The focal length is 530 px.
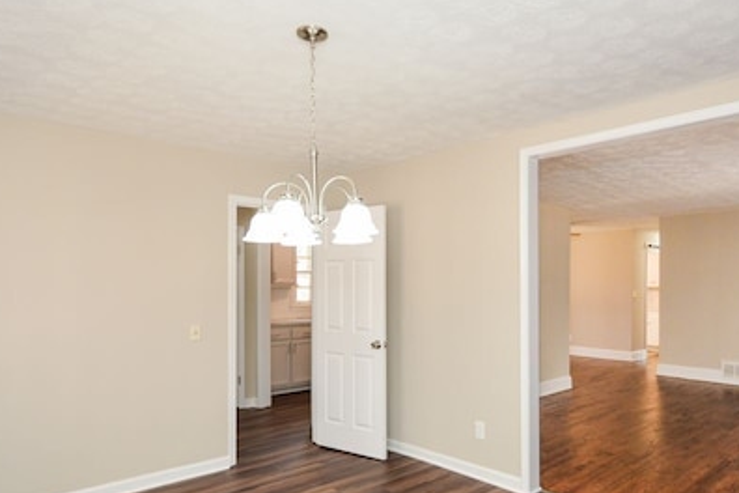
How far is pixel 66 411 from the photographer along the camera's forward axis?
12.5ft

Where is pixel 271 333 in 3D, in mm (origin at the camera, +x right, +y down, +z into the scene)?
(-1268, 1190, 7214)

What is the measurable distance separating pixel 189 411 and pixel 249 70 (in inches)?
107

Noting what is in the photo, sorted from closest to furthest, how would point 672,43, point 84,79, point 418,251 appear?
point 672,43
point 84,79
point 418,251

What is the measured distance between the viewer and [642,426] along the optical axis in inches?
199

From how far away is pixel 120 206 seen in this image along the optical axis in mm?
4130

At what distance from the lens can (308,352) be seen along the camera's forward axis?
7.58 m

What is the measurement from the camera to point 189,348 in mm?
4334

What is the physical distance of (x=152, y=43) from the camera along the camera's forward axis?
265 cm

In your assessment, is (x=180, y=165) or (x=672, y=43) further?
(x=180, y=165)

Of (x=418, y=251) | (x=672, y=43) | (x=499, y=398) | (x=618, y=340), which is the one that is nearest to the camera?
(x=672, y=43)

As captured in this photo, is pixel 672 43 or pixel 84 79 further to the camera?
pixel 84 79

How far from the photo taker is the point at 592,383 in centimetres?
735

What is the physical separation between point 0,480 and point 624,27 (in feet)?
14.4

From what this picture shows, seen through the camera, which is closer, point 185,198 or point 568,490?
point 568,490

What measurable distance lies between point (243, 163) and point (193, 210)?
60cm

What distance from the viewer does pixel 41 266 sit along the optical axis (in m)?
3.82

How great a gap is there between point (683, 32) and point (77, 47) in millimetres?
2754

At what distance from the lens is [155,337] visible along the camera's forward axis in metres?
4.20

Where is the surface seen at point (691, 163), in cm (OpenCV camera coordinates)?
(291, -74, 454)

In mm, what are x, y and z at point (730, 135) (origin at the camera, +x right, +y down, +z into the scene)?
(2675, -818, 3713)

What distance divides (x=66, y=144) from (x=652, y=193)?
18.7ft

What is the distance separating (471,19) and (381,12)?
373 millimetres
